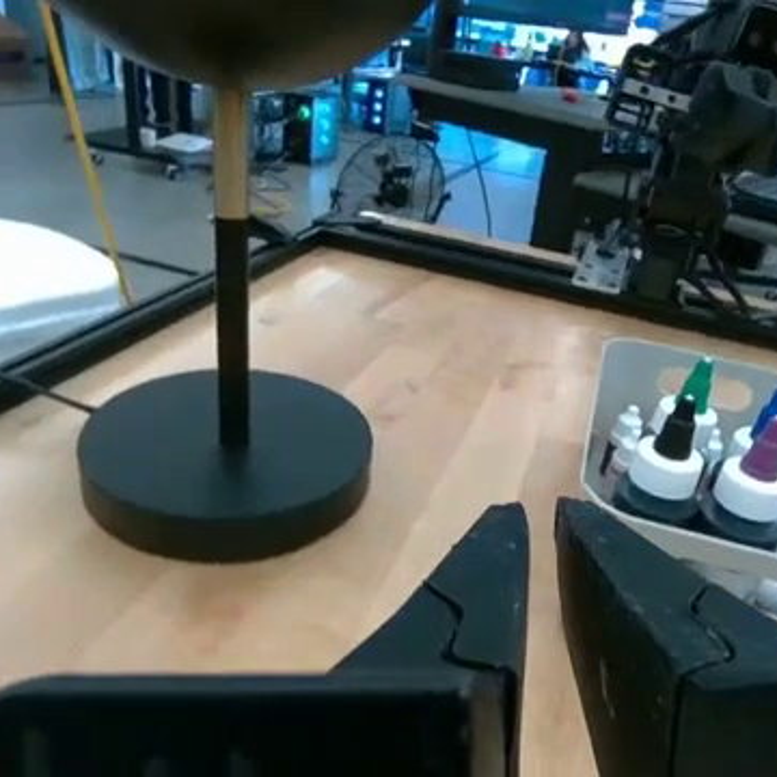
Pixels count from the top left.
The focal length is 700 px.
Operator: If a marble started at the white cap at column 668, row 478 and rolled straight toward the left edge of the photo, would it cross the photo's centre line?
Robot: yes
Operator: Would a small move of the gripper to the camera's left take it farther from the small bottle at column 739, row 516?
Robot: yes
